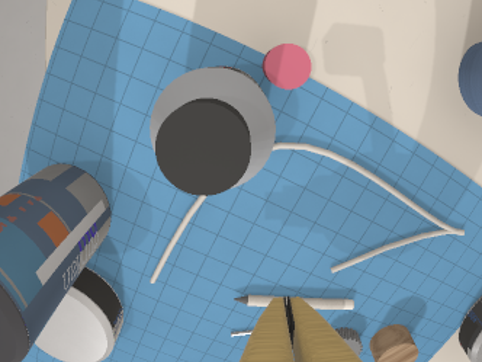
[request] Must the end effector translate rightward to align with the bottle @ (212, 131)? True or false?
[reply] false
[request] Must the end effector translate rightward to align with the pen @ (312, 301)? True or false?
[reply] true
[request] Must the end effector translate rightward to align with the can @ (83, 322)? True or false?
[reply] false
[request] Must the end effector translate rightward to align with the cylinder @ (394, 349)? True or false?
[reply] true
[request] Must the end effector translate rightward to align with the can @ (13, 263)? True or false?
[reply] false
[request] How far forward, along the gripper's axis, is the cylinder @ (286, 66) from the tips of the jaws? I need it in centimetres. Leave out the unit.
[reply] 8.0
